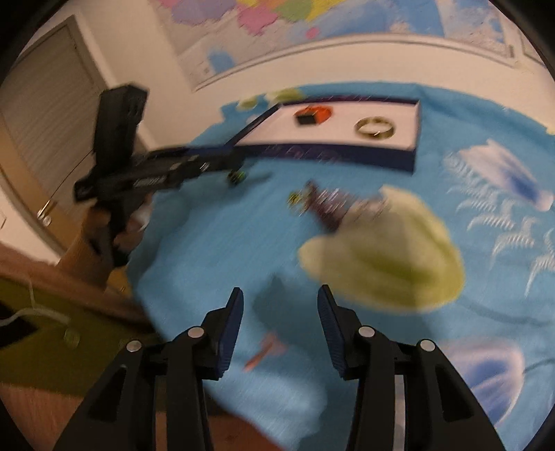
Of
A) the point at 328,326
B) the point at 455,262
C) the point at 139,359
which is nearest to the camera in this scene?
the point at 139,359

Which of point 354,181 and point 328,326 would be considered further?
point 354,181

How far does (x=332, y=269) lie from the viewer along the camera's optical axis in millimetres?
159

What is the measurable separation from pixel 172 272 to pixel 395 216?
23.7cm

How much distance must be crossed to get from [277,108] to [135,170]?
14.46 inches

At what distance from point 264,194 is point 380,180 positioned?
13.4 centimetres

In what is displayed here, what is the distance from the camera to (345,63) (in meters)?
0.31

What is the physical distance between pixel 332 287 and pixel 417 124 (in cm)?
28.0

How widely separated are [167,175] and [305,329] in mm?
150

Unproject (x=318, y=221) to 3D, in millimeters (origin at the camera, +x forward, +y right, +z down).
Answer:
(195, 37, -17)

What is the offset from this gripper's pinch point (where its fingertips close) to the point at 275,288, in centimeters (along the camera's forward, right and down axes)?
(3.7, -0.4, 0.2)

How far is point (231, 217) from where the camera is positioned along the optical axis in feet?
0.80

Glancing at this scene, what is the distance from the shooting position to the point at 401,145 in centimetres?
22.3

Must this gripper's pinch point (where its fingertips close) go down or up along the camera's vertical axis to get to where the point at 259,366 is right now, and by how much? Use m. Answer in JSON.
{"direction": "down", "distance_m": 0.050}

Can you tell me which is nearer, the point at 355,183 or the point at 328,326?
the point at 328,326

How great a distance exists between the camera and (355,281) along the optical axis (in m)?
0.14

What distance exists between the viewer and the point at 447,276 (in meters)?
0.12

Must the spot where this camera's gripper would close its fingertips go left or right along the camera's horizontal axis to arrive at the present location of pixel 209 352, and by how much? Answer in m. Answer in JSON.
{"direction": "left", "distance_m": 0.027}

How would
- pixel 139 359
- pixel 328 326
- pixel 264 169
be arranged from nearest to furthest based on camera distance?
pixel 139 359 → pixel 328 326 → pixel 264 169

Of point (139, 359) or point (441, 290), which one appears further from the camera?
point (441, 290)

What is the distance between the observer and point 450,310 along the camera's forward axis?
0.10 meters

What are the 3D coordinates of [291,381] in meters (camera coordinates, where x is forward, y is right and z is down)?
(0.115, 0.008, 0.090)

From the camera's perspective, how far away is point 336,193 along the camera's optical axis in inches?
8.23

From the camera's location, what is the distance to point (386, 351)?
2.43 inches

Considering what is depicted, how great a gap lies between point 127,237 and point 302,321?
0.19 m

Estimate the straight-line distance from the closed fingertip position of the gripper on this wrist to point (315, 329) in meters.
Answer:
0.03

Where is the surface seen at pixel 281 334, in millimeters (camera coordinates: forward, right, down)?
(139, 2, 66)
